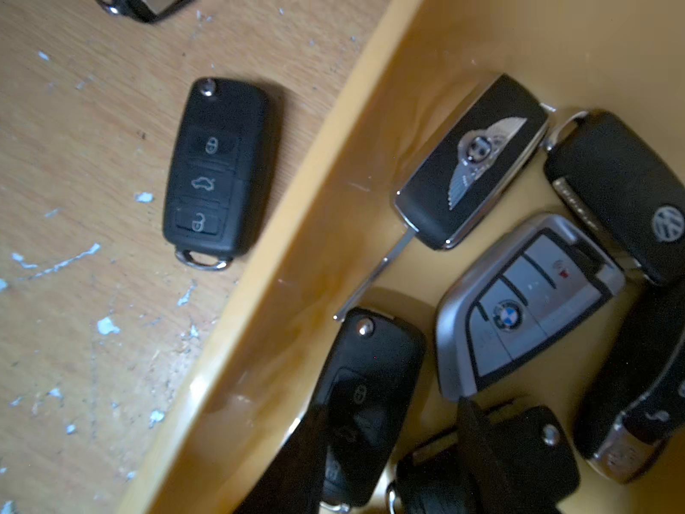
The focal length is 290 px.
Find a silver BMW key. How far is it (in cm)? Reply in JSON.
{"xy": [526, 307], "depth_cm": 10.4}
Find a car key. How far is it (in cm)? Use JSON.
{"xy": [373, 391], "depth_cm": 10.1}
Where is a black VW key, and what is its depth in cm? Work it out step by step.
Position in the image: (627, 196)
Endpoints: (600, 230), (664, 162)
Span in pixels = sqrt((664 - 600)**2 + (230 - 162)**2) = 93 px
Physical span ~ 3.3 cm
Depth = focal length * physical span / span in pixels = 290 * 3.3 / 93 = 10.3 cm
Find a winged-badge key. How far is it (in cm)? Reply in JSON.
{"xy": [472, 165], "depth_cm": 10.3}
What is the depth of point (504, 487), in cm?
6.2
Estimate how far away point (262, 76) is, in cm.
12.4
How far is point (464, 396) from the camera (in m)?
0.106
